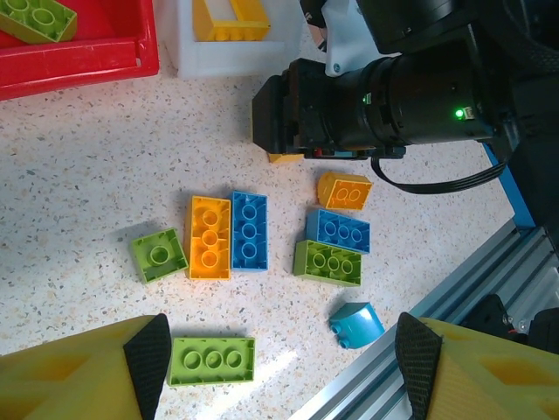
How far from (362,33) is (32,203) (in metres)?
0.261

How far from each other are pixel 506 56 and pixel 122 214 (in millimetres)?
254

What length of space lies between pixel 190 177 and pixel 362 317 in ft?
0.640

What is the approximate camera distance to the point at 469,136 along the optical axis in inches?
6.94

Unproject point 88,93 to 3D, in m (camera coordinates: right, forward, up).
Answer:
(-0.150, 0.265, 0.091)

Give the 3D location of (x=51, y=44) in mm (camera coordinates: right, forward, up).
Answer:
(-147, 218, 107)

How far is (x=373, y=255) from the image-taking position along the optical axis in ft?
1.208

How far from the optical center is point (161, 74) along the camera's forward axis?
299 mm

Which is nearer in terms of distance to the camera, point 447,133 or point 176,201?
point 447,133

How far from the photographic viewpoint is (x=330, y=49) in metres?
0.238

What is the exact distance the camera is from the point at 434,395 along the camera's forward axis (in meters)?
0.073

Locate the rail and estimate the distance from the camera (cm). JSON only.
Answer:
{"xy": [367, 378], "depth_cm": 32.7}

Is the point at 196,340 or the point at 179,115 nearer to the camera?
the point at 196,340

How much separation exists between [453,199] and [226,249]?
13.64 inches

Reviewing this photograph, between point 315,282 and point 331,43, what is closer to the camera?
point 331,43

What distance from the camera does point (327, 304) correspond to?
1.064 feet

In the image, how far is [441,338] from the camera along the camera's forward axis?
7.3 cm

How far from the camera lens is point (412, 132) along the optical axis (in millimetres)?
196

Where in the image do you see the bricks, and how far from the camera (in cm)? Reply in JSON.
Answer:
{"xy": [249, 229], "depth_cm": 28.4}
